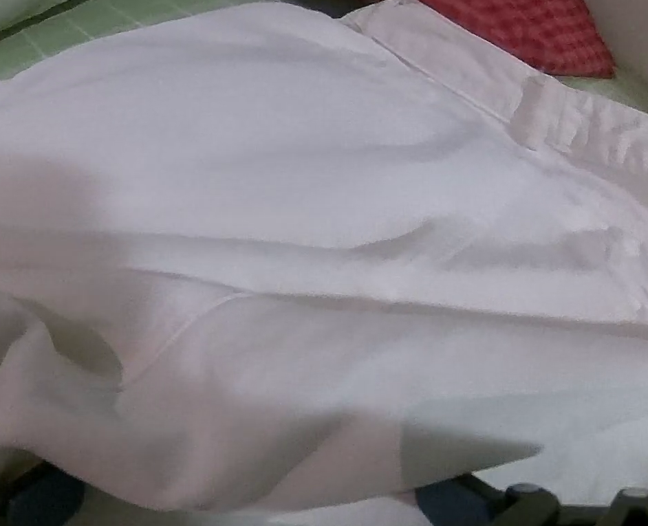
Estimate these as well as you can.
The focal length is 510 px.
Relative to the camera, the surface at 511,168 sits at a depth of 23.3 cm.
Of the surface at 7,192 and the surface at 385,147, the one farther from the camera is the surface at 385,147.
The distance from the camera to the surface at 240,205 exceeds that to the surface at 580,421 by 5.7 cm.
